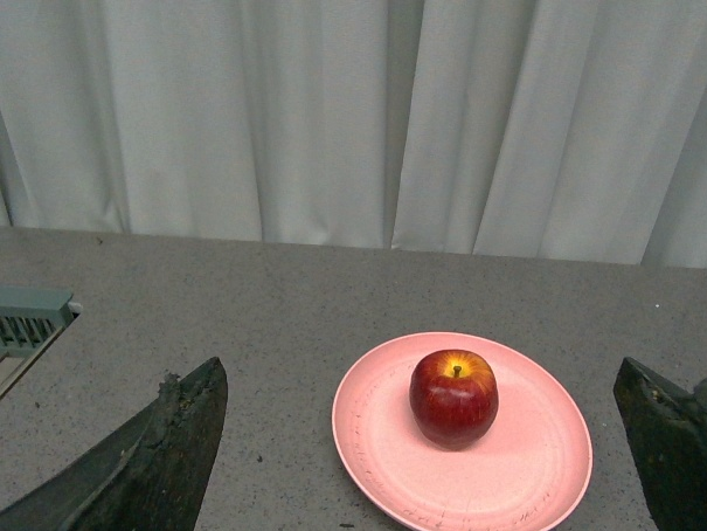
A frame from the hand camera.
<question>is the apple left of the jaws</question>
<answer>no</answer>
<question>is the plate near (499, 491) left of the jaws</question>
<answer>no</answer>
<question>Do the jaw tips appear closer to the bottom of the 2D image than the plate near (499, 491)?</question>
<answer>No.</answer>
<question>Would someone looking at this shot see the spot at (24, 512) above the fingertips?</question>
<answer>No.</answer>
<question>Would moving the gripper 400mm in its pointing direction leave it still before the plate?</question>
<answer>no</answer>
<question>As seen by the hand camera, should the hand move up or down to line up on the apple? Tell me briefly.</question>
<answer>The gripper should go down.</answer>
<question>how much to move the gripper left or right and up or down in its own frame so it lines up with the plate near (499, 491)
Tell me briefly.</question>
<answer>It's 94mm right and 270mm down in the gripper's frame.</answer>
